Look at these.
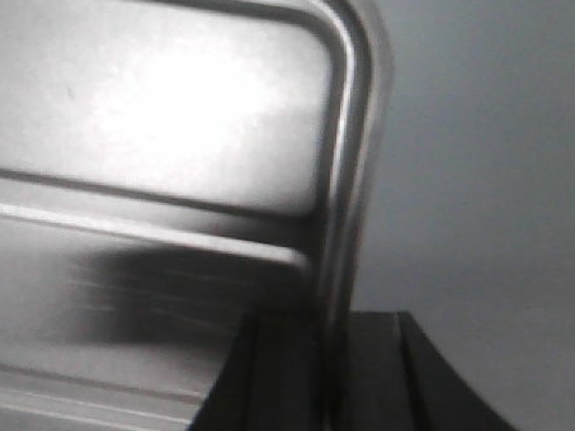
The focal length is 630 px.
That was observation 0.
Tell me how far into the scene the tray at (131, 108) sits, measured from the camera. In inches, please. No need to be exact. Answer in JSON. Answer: {"answer_in": 5}
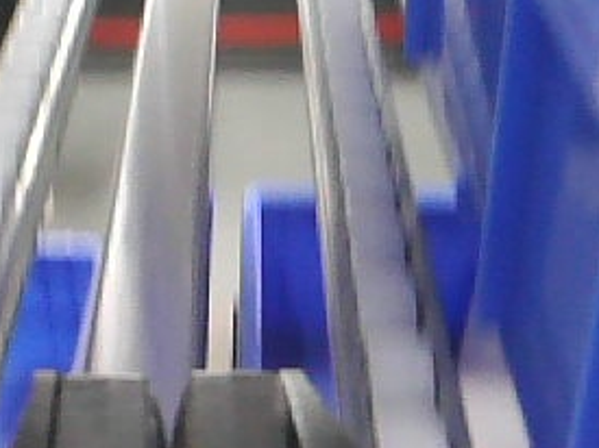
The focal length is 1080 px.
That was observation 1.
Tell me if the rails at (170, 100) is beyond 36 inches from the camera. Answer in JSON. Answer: {"answer": false}
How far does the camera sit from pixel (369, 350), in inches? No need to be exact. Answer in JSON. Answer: {"answer_in": 15}
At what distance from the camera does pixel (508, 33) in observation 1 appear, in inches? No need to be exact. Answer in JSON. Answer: {"answer_in": 13}
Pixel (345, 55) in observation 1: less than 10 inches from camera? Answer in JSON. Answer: {"answer": false}
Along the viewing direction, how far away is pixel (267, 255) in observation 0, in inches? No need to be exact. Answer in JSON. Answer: {"answer_in": 5}
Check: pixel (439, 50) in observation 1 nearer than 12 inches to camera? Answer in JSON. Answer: {"answer": false}
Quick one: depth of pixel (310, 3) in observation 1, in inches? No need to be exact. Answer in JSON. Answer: {"answer_in": 24}
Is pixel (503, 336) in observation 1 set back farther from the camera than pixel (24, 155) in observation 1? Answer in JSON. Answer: {"answer": false}
